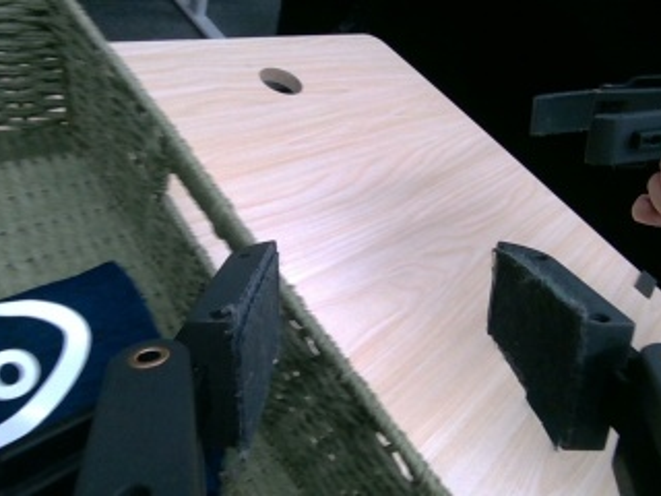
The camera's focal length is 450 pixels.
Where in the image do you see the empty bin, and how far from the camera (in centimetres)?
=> Not in view
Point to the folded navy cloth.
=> (13,362)
